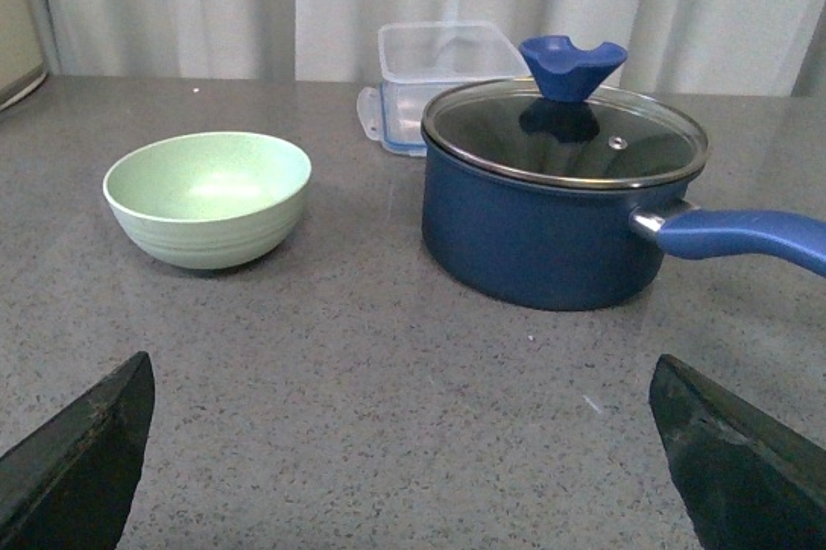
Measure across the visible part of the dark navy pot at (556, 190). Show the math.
Physical span ≈ 14.7 cm
Edge pixels: (621, 48), (625, 300)
Apparent span = sqrt((625 - 621)^2 + (300 - 48)^2) = 252 px
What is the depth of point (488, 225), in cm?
34.8
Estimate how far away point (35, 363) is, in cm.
32.4
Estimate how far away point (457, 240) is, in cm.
37.3
